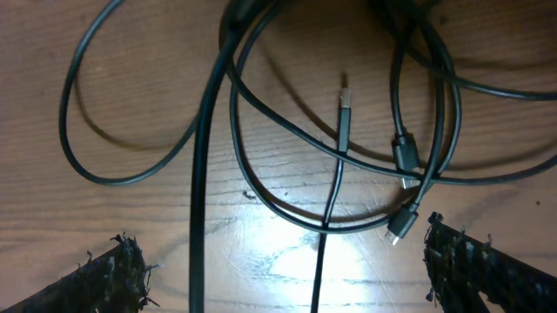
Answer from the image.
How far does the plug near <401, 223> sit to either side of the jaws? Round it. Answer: Right by 8 centimeters.
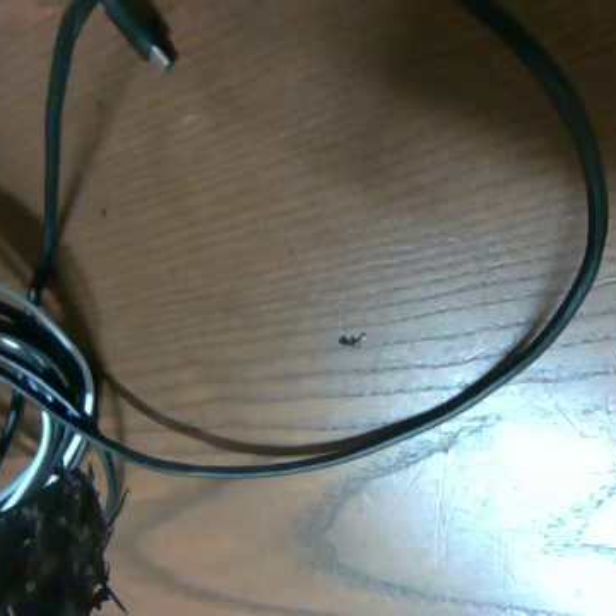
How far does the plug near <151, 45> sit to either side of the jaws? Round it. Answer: Left by 7 centimeters.
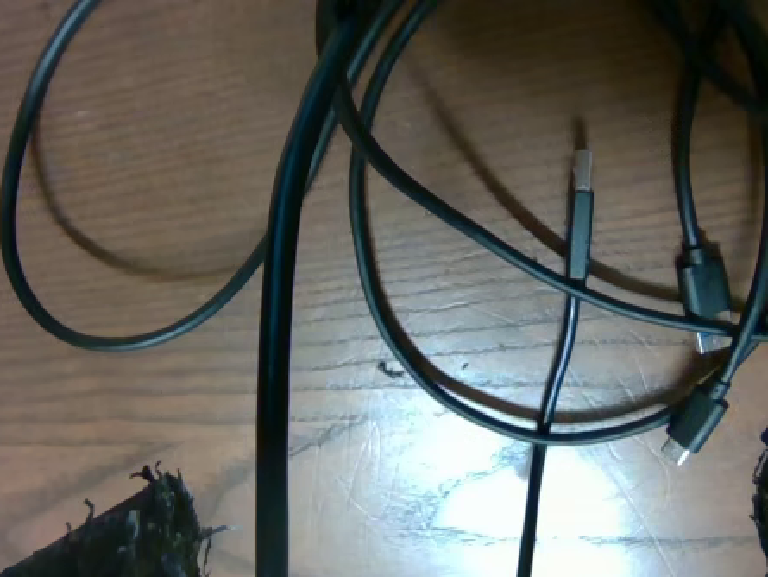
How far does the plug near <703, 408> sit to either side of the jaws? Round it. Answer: Right by 8 centimeters.
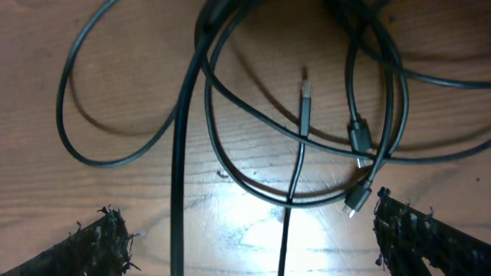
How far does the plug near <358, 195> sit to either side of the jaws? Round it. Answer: Right by 8 centimeters.
